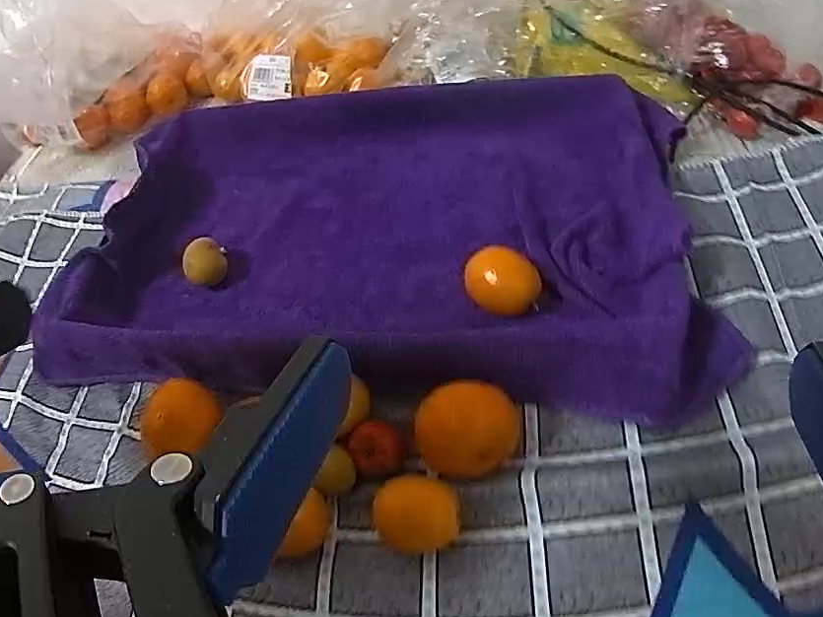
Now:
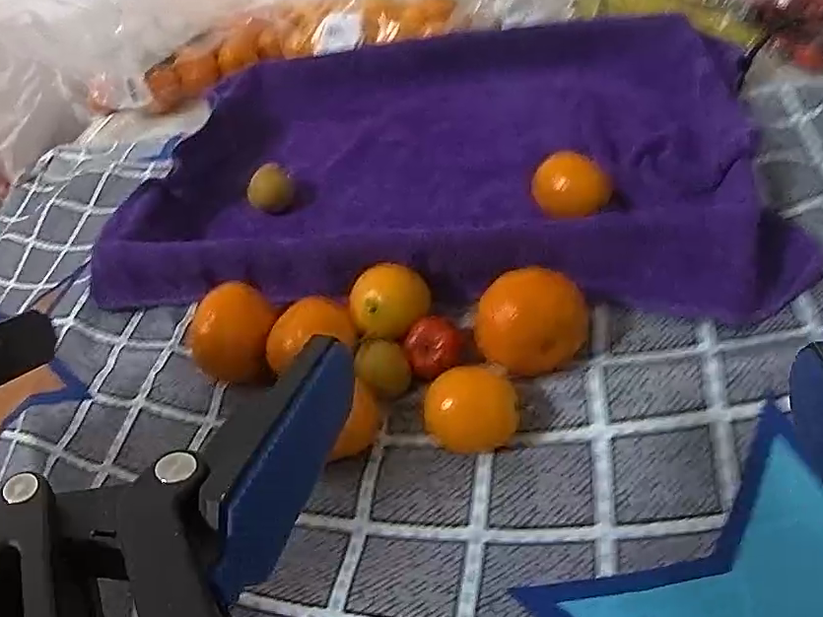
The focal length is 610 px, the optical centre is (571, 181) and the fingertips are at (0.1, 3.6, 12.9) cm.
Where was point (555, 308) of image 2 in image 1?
[490, 421]
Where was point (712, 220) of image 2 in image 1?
[639, 332]
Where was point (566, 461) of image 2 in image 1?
[505, 559]
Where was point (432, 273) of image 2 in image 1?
[369, 372]
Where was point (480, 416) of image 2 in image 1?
[426, 510]
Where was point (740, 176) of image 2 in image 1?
[669, 282]
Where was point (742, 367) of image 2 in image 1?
[663, 474]
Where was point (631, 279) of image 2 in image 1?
[560, 381]
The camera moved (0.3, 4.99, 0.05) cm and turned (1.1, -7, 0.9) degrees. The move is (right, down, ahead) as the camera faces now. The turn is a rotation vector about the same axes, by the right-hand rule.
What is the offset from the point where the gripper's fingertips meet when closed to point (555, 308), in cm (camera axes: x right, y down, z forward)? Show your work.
Same point in image 1: (490, 421)
Lens distortion: too large to triangulate
Estimated depth ~ 21.5 cm
Right of the camera = (x - centre x) * depth / focal length = (555 - 571) * 21.5 / 610 = -0.6 cm
Down from the camera = (y - centre y) * depth / focal length = (308 - 181) * 21.5 / 610 = 4.5 cm
Offset = (right, down, depth) - fingertips = (-0.6, 4.5, 21.5) - (0.1, 3.6, 12.9) = (-0.7, 0.9, 8.6) cm
Would closing now pinch that exact spot? no
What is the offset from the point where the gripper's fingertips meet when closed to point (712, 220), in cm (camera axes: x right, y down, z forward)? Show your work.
Same point in image 1: (639, 332)
Lens distortion: small
Corrected for the turn = (639, 332) rotated by (-1.1, 7, -0.9) degrees = (719, 346)
Disparity in y = 346 - 220 = 126 px
Pixels from centre = 346 - 181 = 165 px
Depth = (focal length * move down - pixels from centre * move ahead) / disparity = (610 * 4.99 - 165 * 0.05) / 126 = (3043.9 - 8.25) / 126 = 3035.65 / 126 = 24.1 cm
Right of the camera ~ 5.7 cm
Down from the camera ~ 1.5 cm
Offset = (right, down, depth) - fingertips = (5.7, 1.5, 24.1) - (0.1, 3.6, 12.9) = (5.6, -2.1, 11.2) cm
Would closing now pinch that exact spot? no
